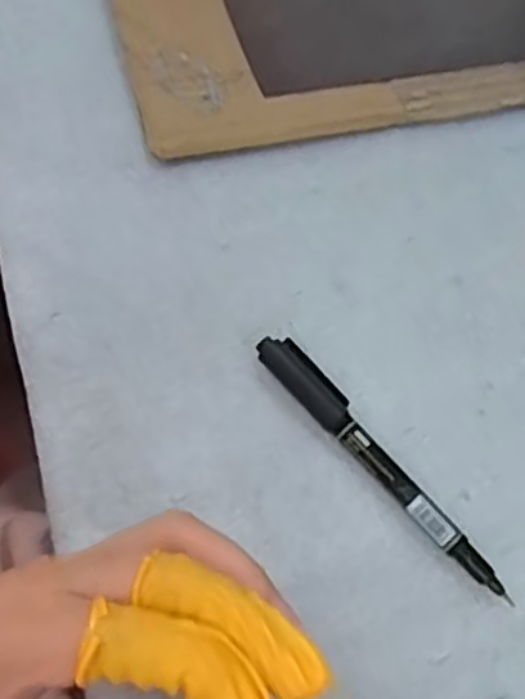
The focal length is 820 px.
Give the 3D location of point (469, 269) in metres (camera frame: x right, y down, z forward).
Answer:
(0.094, -0.036, 0.367)

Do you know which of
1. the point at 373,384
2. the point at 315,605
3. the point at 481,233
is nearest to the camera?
the point at 315,605

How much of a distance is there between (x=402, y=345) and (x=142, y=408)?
11.2 cm

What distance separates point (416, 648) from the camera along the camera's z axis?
307 millimetres

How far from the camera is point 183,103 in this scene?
1.250 ft

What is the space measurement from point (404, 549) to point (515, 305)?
120 mm

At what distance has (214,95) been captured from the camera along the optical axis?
382 millimetres

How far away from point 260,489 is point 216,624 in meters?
0.102

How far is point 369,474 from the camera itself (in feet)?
1.073

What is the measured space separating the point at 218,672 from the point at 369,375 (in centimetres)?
15.8

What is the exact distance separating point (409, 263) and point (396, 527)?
11.6 centimetres

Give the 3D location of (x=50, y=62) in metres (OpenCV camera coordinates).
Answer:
(-0.104, -0.141, 0.391)

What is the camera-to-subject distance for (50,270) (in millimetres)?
345

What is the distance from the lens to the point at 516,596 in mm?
317

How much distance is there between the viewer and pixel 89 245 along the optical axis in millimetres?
353

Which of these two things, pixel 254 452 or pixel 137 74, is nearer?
pixel 254 452

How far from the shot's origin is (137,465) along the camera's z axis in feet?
1.054

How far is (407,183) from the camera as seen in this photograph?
1.246ft

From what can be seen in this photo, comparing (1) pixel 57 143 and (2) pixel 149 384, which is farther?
(1) pixel 57 143

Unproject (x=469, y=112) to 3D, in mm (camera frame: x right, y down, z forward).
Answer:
(103, -117, 395)

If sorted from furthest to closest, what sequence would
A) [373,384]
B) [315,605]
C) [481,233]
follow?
[481,233] > [373,384] > [315,605]

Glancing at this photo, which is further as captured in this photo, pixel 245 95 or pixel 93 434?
pixel 245 95
